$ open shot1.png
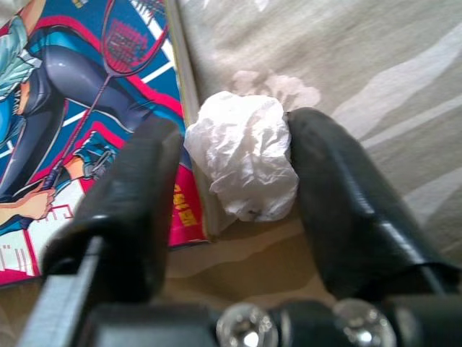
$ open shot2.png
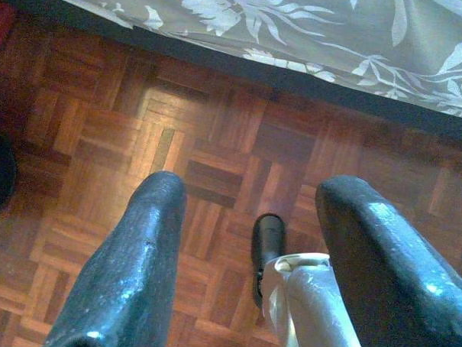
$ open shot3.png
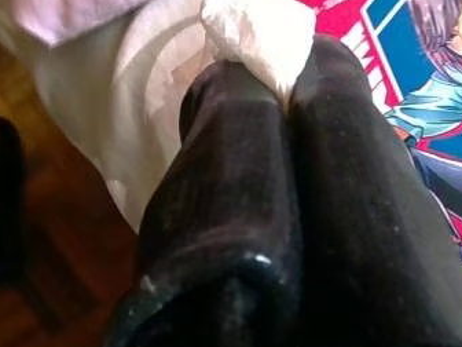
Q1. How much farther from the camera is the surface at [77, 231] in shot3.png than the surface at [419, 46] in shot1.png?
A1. 58.8 cm.

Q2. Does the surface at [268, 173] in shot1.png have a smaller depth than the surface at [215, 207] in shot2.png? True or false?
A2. True.

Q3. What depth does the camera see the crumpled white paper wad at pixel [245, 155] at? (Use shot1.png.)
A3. About 9.0 cm.

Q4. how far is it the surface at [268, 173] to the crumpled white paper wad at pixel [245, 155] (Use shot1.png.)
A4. About 0.9 cm.

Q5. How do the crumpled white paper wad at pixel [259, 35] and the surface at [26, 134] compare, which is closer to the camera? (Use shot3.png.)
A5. The crumpled white paper wad at pixel [259, 35].

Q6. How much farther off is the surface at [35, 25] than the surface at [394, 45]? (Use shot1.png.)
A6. About 6.1 cm.

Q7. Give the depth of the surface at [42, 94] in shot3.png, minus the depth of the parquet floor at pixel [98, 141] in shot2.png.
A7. -43.1 cm.

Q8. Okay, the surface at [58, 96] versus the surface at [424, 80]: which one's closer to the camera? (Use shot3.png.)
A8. The surface at [424, 80].

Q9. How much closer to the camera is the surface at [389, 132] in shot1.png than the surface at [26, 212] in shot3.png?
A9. 59.0 cm.

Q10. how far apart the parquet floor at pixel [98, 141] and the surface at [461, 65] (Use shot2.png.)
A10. About 66.0 cm.

